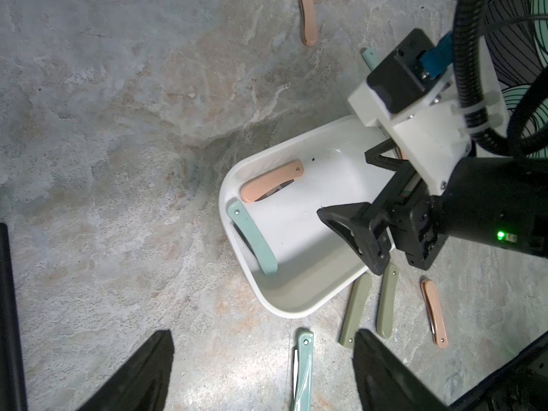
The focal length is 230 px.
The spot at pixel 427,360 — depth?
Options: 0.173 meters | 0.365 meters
0.365 meters
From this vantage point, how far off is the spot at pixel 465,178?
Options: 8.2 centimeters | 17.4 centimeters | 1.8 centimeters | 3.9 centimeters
17.4 centimeters
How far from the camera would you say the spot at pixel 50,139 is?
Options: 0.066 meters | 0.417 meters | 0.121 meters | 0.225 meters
0.225 meters
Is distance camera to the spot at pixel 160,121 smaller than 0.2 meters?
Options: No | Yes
No
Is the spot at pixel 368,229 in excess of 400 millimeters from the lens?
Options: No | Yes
No
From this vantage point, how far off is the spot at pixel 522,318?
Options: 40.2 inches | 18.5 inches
18.5 inches
